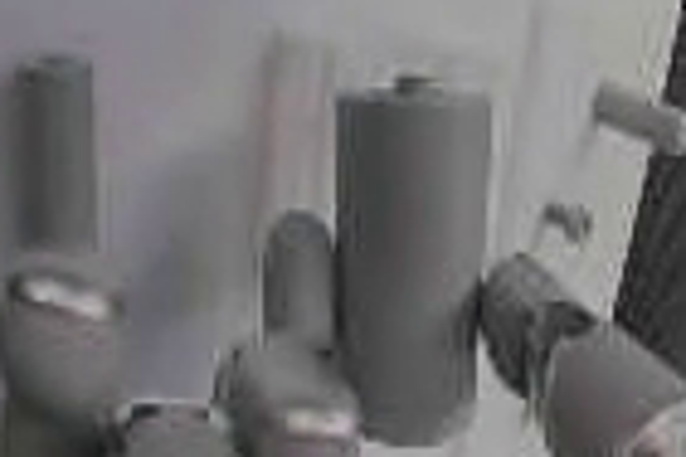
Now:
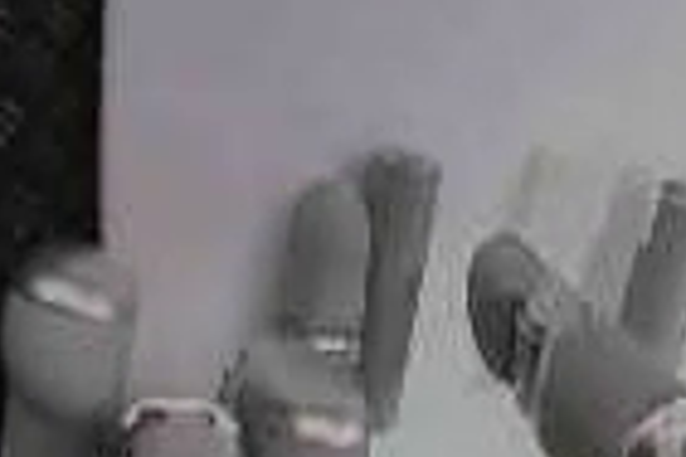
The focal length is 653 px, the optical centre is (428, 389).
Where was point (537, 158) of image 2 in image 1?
[290, 44]
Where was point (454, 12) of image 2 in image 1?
out of view
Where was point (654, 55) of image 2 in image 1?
out of view
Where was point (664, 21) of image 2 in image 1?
out of view
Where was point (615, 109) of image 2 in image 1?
out of view
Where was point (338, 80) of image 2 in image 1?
out of view
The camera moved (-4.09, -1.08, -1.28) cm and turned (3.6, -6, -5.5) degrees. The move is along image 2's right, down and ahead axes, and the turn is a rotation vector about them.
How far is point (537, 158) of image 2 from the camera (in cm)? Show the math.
Same point in image 1: (290, 44)
Lens distortion: too large to triangulate
Depth by eye ≈ 17.0 cm
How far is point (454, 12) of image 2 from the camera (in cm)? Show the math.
Same point in image 1: out of view, so can't triangulate
Depth by eye ≈ 13.3 cm
